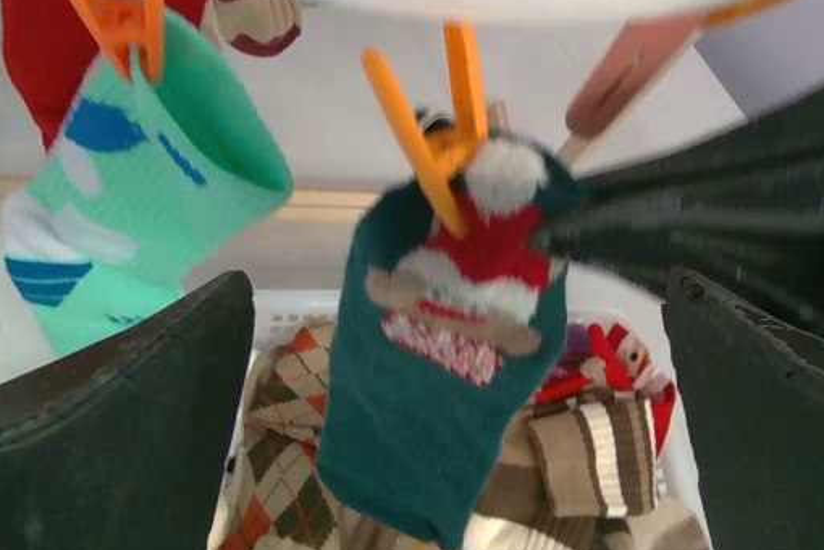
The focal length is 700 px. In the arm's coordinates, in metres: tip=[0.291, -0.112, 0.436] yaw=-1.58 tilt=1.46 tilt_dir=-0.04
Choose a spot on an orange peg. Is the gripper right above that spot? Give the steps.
Orange peg: pixel (454, 139)
Spot straight below the gripper: (283, 509)
Gap right in the picture ≈ 0.003 m
Gap up in the picture ≈ 0.047 m
Picture right, in the arm's axes = (cos(yaw), sin(yaw)) = (cos(-1.58), sin(-1.58)) = (-0.009, -1.000)
Picture up, in the arm's axes = (-sin(yaw), cos(yaw)) = (1.000, -0.009)
Move = gap right * picture right + gap up * picture up = 0.003 * (-0.009, -1.000) + 0.047 * (1.000, -0.009) = (0.047, -0.003) m
Goal = tip + move = (0.291, -0.112) + (0.047, -0.003) = (0.338, -0.115) m
Length of the move = sqrt(0.047^2 + (-0.003)^2) = 0.047 m
Lined up (within 0.02 m)? 0.047 >= 0.02, so no
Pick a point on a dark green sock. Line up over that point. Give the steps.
Dark green sock: pixel (425, 410)
Spot straight below the gripper: (283, 509)
Gap right in the picture ≈ 0.023 m
Gap up in the picture ≈ 0.002 m
Picture right, in the arm's axes = (cos(yaw), sin(yaw)) = (cos(-1.58), sin(-1.58)) = (-0.009, -1.000)
Picture up, in the arm's axes = (-sin(yaw), cos(yaw)) = (1.000, -0.009)
Move = gap right * picture right + gap up * picture up = 0.023 * (-0.009, -1.000) + 0.002 * (1.000, -0.009) = (0.002, -0.023) m
Goal = tip + move = (0.291, -0.112) + (0.002, -0.023) = (0.293, -0.135) m
Length of the move = sqrt(0.002^2 + (-0.023)^2) = 0.023 m
Lined up before the move (within 0.02 m)? 0.023 >= 0.02, so no
